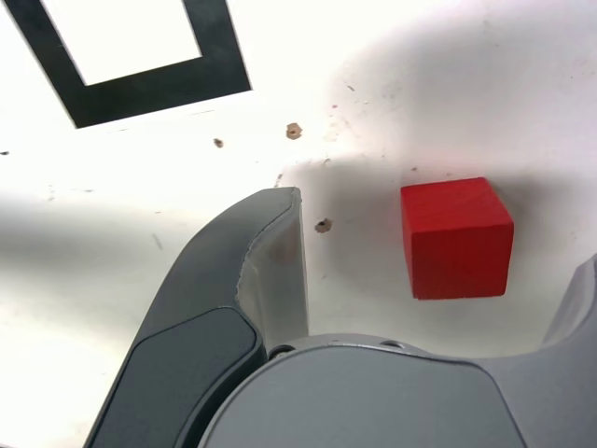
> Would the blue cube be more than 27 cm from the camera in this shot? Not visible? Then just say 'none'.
none
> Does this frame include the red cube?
Yes.
